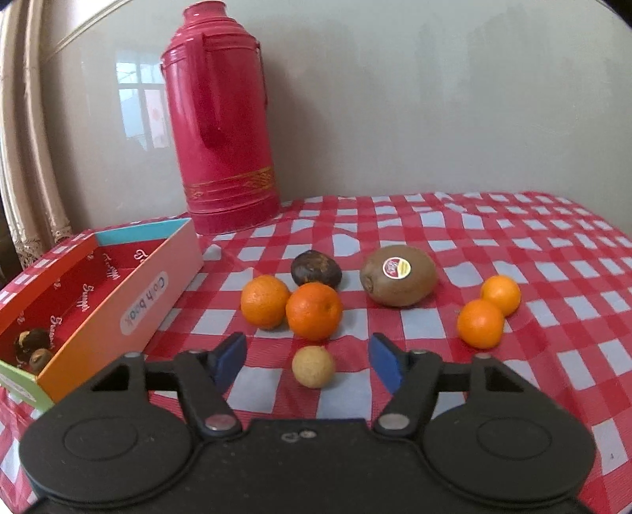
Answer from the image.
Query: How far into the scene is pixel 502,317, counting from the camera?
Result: Somewhere near 156 millimetres.
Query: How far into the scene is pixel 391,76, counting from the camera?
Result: Somewhere near 398 millimetres.
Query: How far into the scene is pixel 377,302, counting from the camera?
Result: Somewhere near 217 millimetres.
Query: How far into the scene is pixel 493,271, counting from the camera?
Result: Somewhere near 236 millimetres.
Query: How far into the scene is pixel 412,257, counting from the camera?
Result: Somewhere near 204 millimetres.
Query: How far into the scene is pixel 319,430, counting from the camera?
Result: Somewhere near 55 millimetres.
